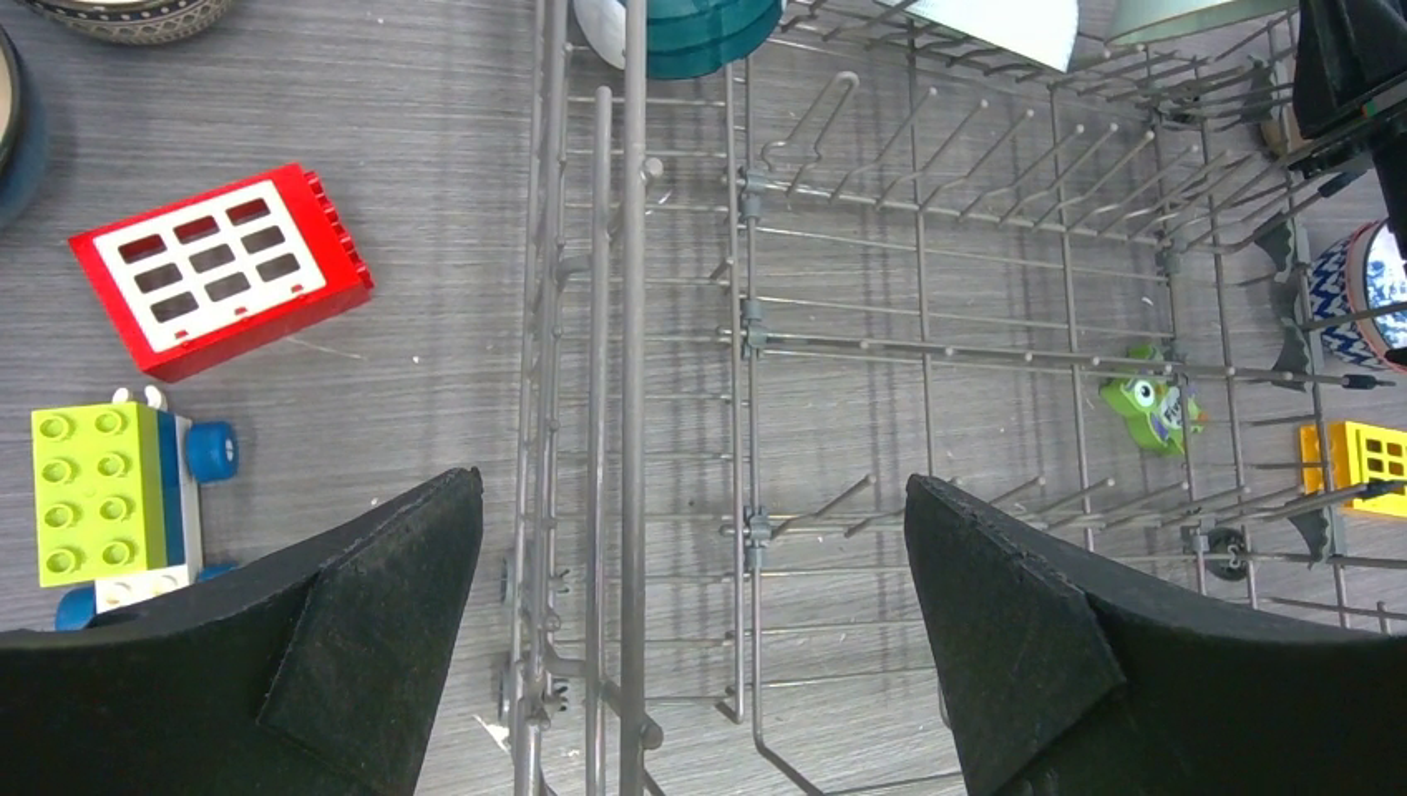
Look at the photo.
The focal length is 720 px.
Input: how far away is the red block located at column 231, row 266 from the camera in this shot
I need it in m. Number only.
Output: 0.314
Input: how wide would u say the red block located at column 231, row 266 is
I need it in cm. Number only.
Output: 6.9
